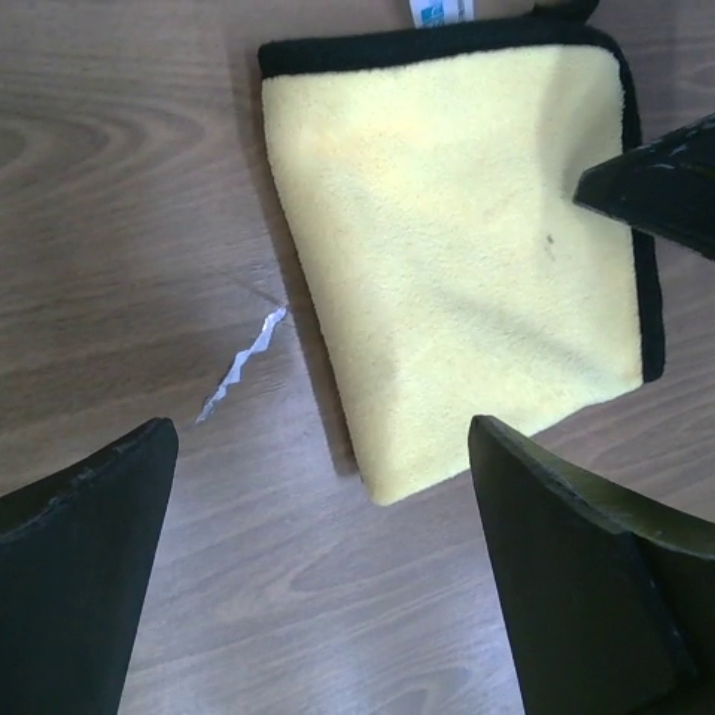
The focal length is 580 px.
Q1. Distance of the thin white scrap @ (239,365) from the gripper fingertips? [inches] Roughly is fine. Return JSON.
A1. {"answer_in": 2}

